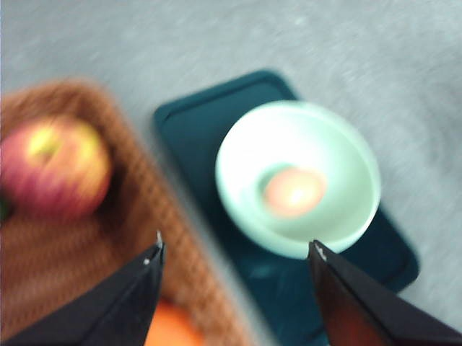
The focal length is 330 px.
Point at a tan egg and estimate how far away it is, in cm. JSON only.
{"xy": [296, 190], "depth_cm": 30.0}
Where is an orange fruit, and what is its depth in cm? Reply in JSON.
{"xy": [172, 328], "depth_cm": 20.8}
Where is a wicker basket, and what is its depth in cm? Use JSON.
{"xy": [53, 262], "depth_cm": 25.4}
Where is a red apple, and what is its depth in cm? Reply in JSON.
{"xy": [56, 169], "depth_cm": 21.5}
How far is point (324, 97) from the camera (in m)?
0.394
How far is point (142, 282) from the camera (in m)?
0.101
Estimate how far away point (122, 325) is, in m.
0.088
